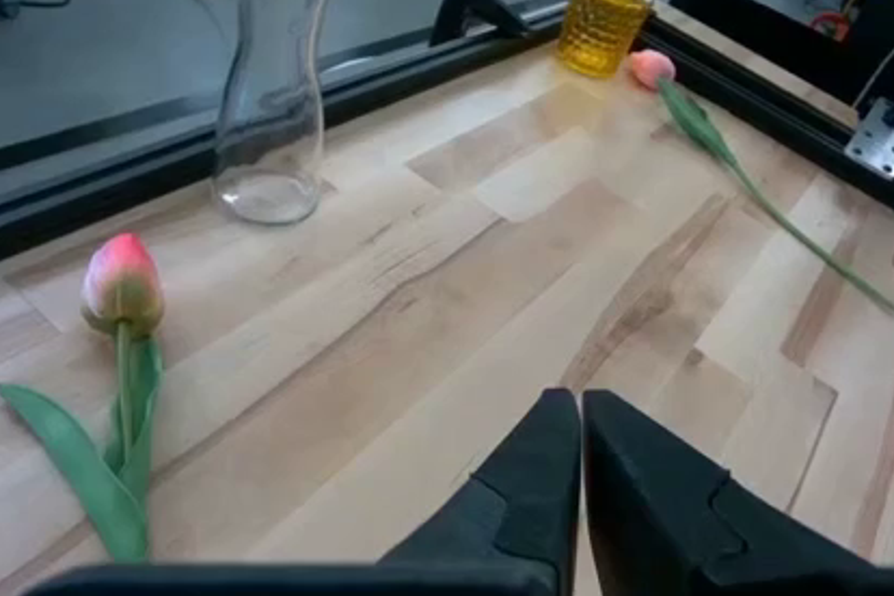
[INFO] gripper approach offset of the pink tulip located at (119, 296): 179 millimeters
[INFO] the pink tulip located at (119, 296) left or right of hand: left
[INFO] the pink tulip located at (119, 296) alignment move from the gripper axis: left by 179 millimeters, down by 45 millimeters
